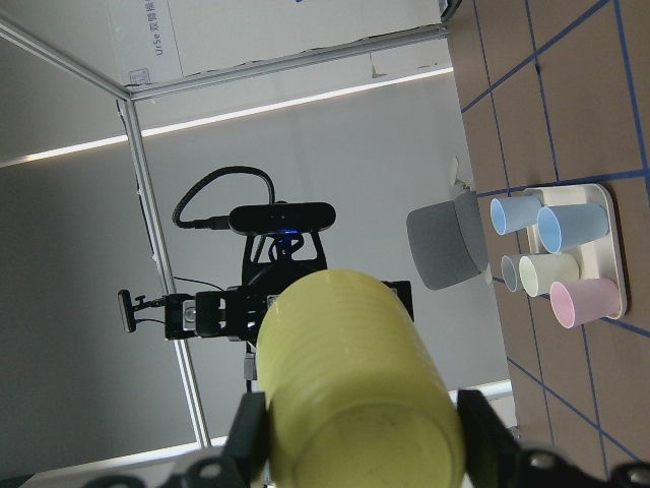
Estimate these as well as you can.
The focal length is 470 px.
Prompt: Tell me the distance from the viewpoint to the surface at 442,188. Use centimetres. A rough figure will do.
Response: Maybe 240 centimetres.

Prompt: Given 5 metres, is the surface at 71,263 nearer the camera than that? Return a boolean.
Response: True

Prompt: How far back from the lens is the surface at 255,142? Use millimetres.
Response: It's 2411 millimetres away.

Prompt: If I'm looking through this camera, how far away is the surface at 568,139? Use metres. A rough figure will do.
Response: Maybe 0.81 metres.

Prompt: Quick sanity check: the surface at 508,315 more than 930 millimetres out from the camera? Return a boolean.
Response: True

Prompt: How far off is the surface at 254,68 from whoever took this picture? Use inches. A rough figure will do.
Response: That's 52 inches.

